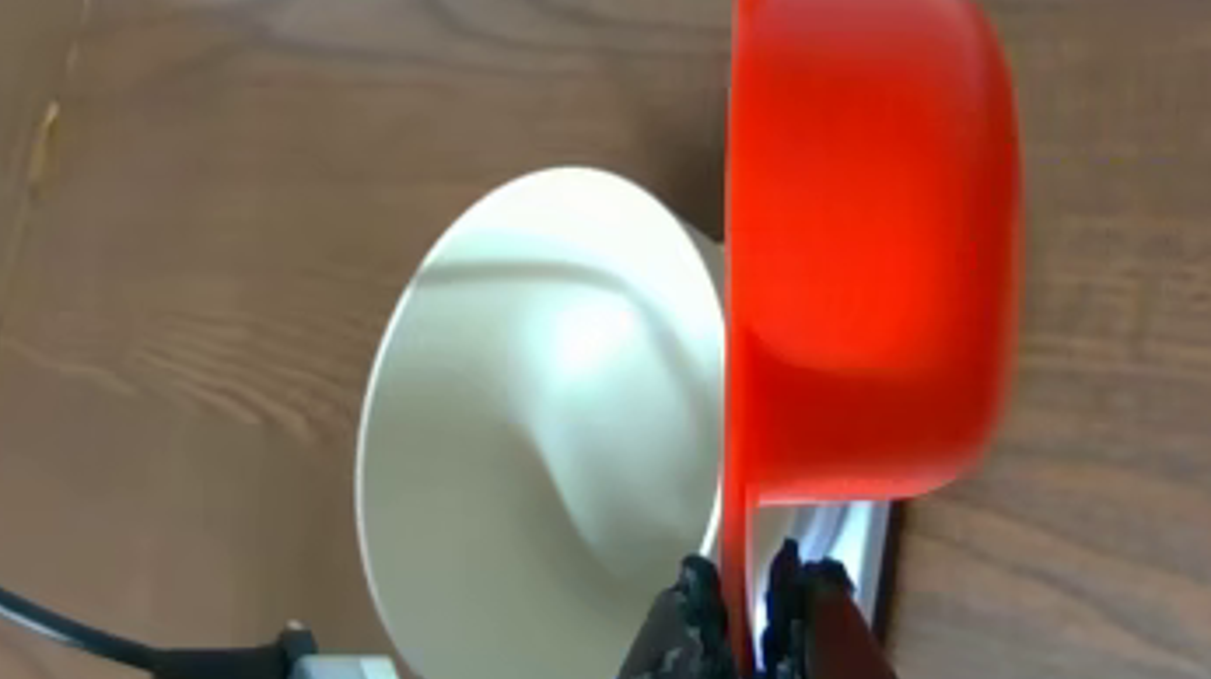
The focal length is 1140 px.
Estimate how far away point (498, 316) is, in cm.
41.2
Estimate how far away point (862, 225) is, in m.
0.092
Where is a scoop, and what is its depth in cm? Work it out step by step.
Location: (876, 124)
Opposite edges: (728, 310), (1015, 314)
Apparent span = sqrt((1015 - 728)**2 + (314 - 310)**2) = 287 px
Physical span ~ 2.5 cm
Depth = focal length * physical span / apparent span = 1140 * 2.5 / 287 = 9.9 cm
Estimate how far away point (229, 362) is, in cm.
67.8
